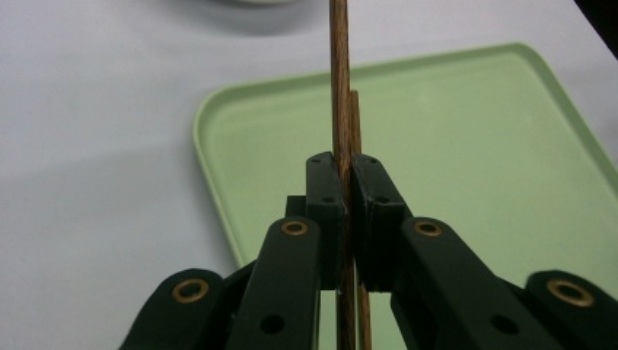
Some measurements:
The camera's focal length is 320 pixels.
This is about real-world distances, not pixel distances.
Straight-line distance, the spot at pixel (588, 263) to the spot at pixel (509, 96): sixteen centimetres.
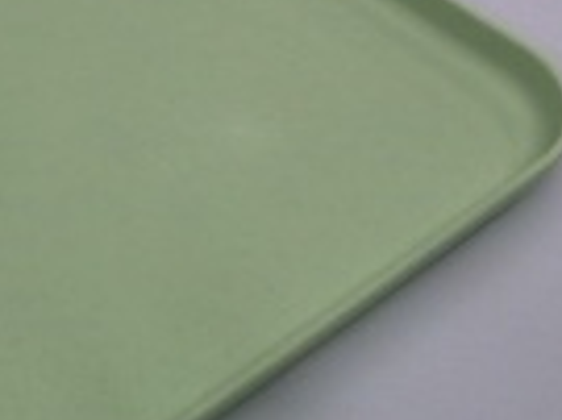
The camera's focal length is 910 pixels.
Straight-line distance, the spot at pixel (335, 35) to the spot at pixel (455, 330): eleven centimetres.
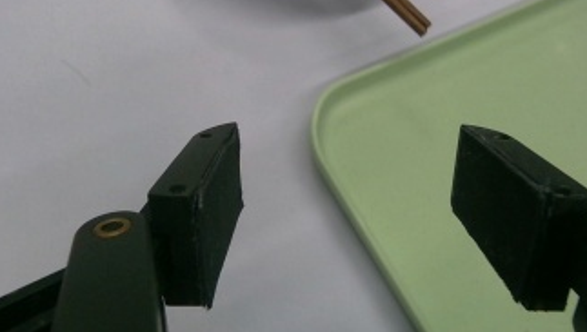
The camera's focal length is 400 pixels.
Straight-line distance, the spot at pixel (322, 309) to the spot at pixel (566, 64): twenty-two centimetres.
